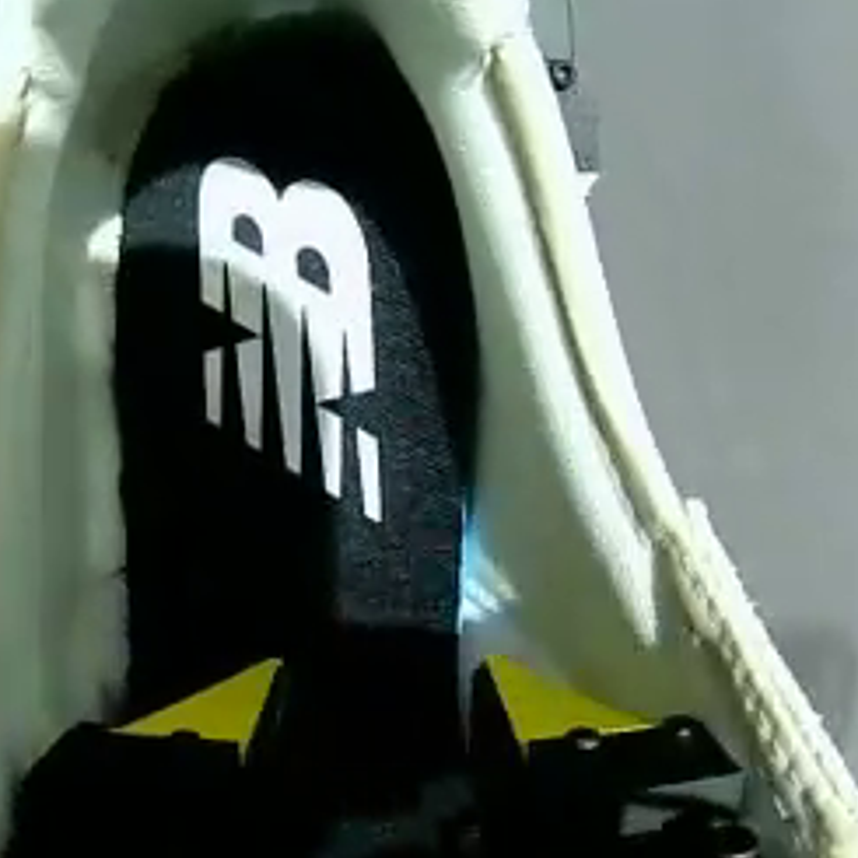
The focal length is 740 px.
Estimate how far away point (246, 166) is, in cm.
10.5
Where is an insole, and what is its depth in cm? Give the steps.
Pixel: (292, 376)
Endpoints: (127, 532), (464, 532)
Size in the image = 464 - 127 = 337 px
Physical size: about 5.0 cm
Depth = focal length * physical size / size in the image = 740 * 5.0 / 337 = 11.0 cm
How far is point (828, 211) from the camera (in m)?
0.20
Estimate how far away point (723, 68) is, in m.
0.19
